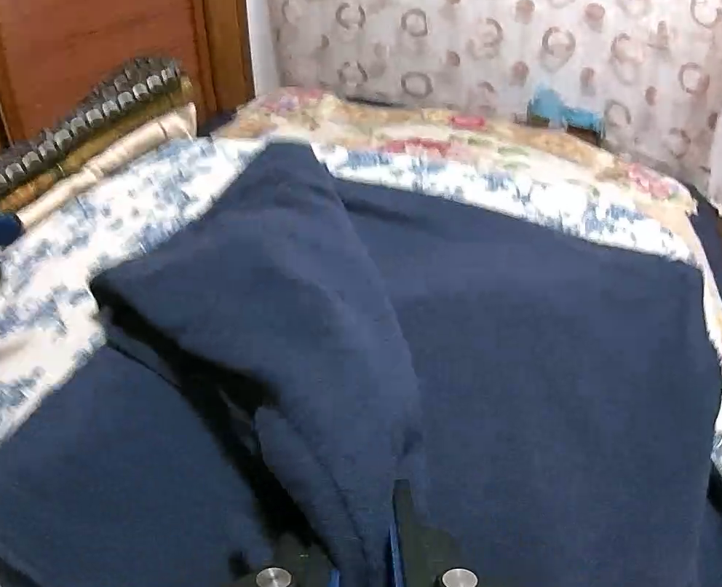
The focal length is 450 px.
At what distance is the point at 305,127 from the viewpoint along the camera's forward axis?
1252 mm

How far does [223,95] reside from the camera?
1.37 metres

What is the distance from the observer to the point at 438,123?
127.8 cm

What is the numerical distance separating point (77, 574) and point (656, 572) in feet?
0.66

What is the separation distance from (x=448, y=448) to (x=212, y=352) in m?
0.09

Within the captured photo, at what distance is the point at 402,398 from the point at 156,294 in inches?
4.41

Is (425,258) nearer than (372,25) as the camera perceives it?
Yes

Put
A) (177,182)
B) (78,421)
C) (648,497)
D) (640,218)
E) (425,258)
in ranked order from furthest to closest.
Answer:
(177,182)
(640,218)
(425,258)
(78,421)
(648,497)

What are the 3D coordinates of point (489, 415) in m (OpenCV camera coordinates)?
(0.047, 0.043, 0.156)

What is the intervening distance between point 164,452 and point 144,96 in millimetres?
417

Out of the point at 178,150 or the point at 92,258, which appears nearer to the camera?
the point at 92,258

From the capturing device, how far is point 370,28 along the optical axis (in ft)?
6.03

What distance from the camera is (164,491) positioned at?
137 millimetres

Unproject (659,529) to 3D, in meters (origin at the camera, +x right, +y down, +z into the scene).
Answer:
(0.107, 0.078, 0.118)

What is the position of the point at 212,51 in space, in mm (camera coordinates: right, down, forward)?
(-467, -801, 1254)

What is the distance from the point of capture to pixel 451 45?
1757mm

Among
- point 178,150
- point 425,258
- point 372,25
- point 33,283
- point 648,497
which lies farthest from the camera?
point 372,25

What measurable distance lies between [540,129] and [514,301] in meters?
1.29

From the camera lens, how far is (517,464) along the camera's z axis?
0.460 ft

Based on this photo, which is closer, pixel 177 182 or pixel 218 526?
pixel 218 526

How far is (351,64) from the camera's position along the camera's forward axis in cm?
198.4

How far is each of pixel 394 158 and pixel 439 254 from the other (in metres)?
0.18

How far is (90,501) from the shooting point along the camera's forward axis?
0.13 metres
